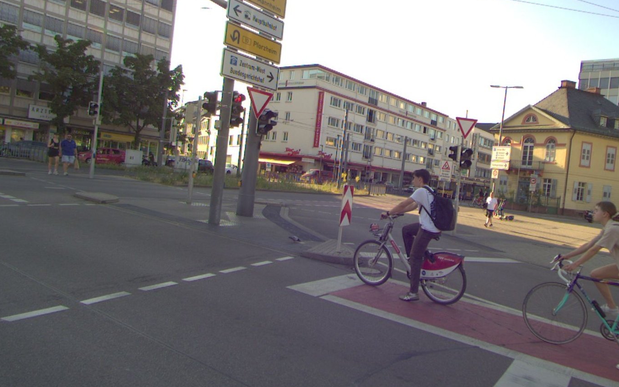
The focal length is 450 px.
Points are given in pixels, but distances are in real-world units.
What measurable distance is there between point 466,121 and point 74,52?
39.1 metres

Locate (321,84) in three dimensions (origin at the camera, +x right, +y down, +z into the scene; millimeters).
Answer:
(1726, -14717, 62988)

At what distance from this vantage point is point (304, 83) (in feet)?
210

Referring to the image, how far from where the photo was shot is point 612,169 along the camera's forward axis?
4597 centimetres

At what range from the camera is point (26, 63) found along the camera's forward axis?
4520 centimetres

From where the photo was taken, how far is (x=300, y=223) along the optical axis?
46.6 feet

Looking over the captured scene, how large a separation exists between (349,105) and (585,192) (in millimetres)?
35384

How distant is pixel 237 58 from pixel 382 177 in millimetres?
66504

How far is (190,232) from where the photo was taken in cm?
997

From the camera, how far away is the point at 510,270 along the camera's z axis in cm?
985

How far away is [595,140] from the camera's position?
4523 centimetres

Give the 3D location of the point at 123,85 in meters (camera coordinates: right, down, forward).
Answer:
(-18.23, -10.40, 46.96)

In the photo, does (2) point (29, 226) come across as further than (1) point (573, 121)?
No

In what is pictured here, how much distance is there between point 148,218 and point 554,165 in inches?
1801

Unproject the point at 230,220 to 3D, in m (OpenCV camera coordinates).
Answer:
(-2.10, 0.69, 12.60)

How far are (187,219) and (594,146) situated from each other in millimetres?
47867

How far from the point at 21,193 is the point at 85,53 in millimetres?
40638

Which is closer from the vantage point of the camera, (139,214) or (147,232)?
(147,232)

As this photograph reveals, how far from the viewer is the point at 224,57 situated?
426 inches

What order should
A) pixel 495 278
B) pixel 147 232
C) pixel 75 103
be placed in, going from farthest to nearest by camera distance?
1. pixel 75 103
2. pixel 147 232
3. pixel 495 278

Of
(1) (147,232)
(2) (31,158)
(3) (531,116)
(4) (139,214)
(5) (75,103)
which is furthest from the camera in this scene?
(3) (531,116)

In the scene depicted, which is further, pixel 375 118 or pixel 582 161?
pixel 375 118

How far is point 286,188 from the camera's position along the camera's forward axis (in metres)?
31.8
